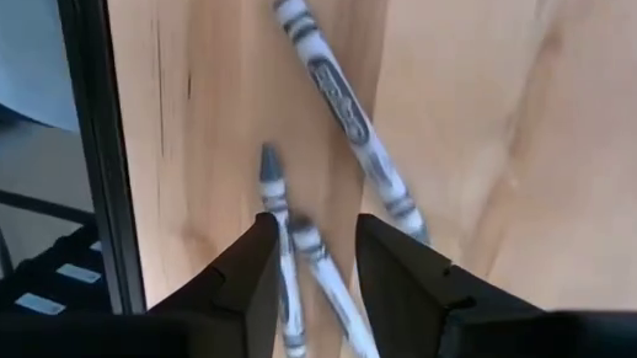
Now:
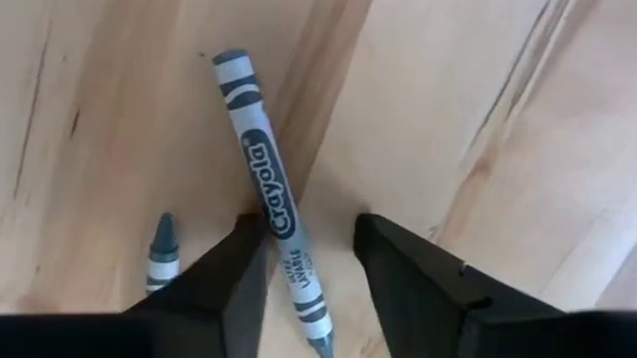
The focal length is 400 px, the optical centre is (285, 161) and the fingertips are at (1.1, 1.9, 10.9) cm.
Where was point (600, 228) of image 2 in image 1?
out of view
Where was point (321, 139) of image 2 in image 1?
[381, 55]
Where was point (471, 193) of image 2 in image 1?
[544, 74]
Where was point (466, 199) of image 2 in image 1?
[540, 81]
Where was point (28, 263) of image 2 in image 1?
[181, 202]
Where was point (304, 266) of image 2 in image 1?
[384, 168]
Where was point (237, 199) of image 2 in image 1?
[322, 122]
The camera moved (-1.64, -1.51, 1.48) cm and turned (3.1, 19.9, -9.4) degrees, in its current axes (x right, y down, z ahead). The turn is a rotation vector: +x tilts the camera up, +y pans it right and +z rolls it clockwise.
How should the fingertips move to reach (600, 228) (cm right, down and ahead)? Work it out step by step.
In image 1: out of view, so can't triangulate
Depth by eye ~ 9.4 cm
Right of the camera = (x - centre x) * depth / focal length = (600 - 285) * 9.4 / 400 = 7.4 cm
Down from the camera = (y - centre y) * depth / focal length = (228 - 161) * 9.4 / 400 = 1.6 cm
From the fingertips = (right, down, depth) - fingertips = (7.4, 1.6, 9.4) - (1.1, 1.9, 10.9) = (6.3, -0.3, -1.5) cm
Would the fingertips close on that exact spot? no
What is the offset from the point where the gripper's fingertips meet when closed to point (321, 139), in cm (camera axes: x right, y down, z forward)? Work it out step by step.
In image 1: (381, 55)
Lens distortion: small
With the camera's turn undone = (381, 55) rotated by (-3.1, -19.9, 9.4) degrees = (254, 86)
Parallax in x = 254 - 321 = -67 px
Pixels from centre = 254 - 285 = -31 px
Depth = (focal length * move right - pixels from centre * move ahead) / parallax = (400 * (-1.64) - (-31) * 1.48) / (-67) = (-656 - (-45.88)) / (-67) = -610.12 / (-67) = 9.1 cm
Right of the camera = (x - centre x) * depth / focal length = (321 - 285) * 9.1 / 400 = 0.8 cm
Down from the camera = (y - centre y) * depth / focal length = (139 - 161) * 9.1 / 400 = -0.5 cm
From the fingertips = (right, down, depth) - fingertips = (0.8, -0.5, 9.1) - (1.1, 1.9, 10.9) = (-0.3, -2.4, -1.8) cm
Would the fingertips close on that exact spot? no
